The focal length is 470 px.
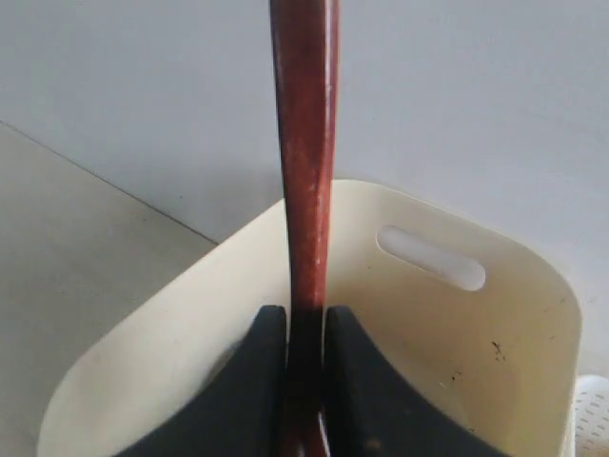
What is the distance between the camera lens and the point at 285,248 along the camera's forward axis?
0.33m

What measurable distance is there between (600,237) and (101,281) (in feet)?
1.28

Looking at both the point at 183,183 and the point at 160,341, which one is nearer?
the point at 160,341

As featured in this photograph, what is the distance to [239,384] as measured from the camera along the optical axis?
8.0cm

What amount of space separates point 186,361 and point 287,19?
0.24 m

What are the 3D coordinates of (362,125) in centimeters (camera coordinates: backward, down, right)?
(-31.3, -5.7, 4.0)

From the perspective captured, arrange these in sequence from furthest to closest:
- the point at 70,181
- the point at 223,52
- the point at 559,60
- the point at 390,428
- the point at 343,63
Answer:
the point at 70,181 > the point at 223,52 > the point at 343,63 > the point at 559,60 > the point at 390,428

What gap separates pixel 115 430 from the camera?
22.8 cm

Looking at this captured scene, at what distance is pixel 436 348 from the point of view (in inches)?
13.96

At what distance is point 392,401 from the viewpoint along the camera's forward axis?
7.5 cm

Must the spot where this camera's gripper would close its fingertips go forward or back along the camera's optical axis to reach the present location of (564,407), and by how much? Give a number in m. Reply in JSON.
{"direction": "forward", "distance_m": 0.078}

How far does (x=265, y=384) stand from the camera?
80 mm

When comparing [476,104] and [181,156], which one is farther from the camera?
[181,156]

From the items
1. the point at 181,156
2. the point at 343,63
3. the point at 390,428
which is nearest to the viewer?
the point at 390,428

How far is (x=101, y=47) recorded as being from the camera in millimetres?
438

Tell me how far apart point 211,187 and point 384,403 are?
385 millimetres

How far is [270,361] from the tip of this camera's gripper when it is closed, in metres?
0.03

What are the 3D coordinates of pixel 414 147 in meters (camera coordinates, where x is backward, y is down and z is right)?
(-0.299, -0.040, 0.071)

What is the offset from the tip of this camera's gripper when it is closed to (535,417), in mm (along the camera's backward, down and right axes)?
(-105, 65, 109)

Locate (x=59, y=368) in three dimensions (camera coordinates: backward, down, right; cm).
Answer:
(-35.8, 12.0, -18.4)

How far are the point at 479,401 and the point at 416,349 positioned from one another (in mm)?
58

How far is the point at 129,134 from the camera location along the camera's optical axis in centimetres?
48.1

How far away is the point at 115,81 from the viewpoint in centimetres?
45.1

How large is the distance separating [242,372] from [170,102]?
0.37 metres

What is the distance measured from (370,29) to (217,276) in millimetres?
169

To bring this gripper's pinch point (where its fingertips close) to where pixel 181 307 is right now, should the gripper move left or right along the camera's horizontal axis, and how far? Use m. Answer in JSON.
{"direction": "left", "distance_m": 0.066}
